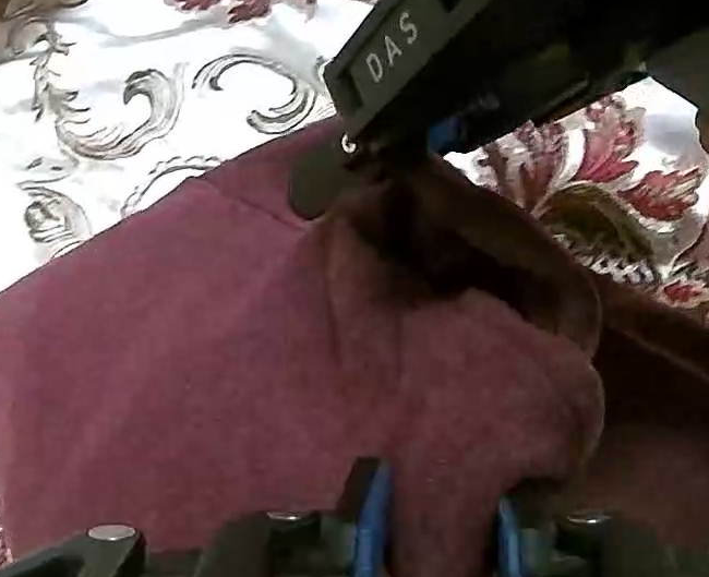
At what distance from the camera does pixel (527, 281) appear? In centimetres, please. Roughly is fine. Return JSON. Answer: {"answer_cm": 16}
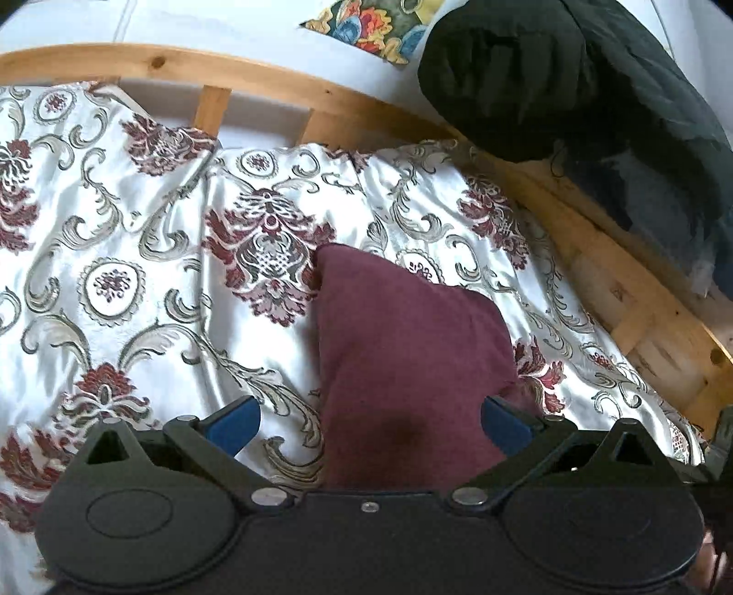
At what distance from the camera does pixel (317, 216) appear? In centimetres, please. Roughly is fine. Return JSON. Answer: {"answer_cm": 38}
